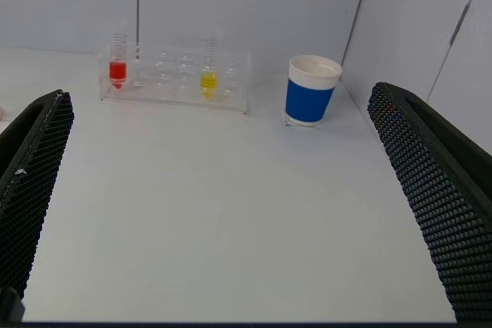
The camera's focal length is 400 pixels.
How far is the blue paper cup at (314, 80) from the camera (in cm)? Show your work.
Real span ≈ 10.9 cm
Endpoints: (310, 126), (317, 56)
Span in the image = √((317 - 310)² + (126 - 56)²) = 70 px
Distance = focal length · real span / span in the image = 400 · 10.9 / 70 = 62.3 cm
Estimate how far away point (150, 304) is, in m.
0.34
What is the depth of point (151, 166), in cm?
49.2
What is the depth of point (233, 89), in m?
0.63
